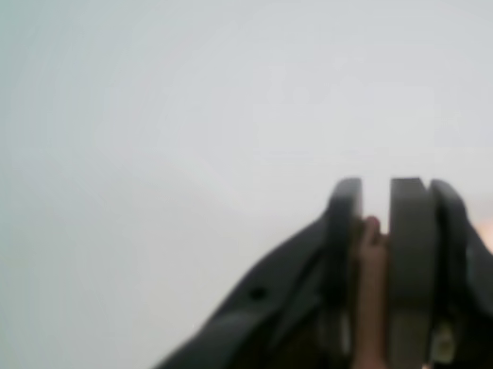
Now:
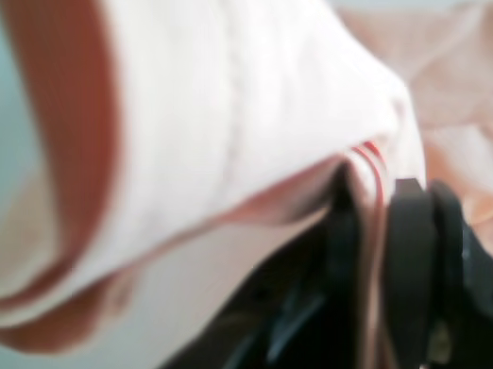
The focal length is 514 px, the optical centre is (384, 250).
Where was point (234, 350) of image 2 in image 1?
on the gripper
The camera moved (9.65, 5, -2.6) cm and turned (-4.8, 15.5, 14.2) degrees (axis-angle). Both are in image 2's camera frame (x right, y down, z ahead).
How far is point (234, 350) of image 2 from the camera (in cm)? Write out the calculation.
In image 1: it moves with the camera, so can't triangulate
Estimated depth ≈ 7.3 cm
